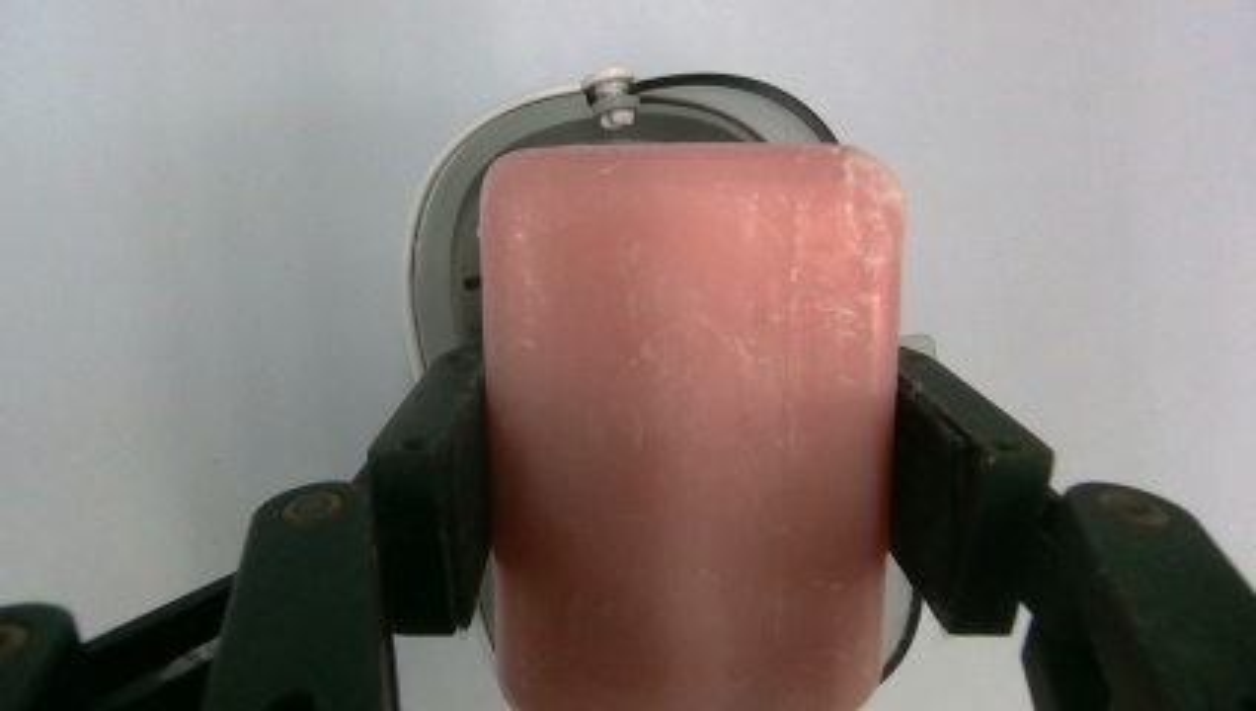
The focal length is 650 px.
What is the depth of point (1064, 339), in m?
0.181
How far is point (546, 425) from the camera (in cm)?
7.9
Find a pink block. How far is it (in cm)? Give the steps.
Position in the image: (691, 262)
Edge pixels: (493, 428), (890, 428)
Size in the image = 890 - 493 = 397 px
Real size: about 5.0 cm
Depth = focal length * real size / size in the image = 650 * 5.0 / 397 = 8.2 cm
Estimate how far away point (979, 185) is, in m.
0.176
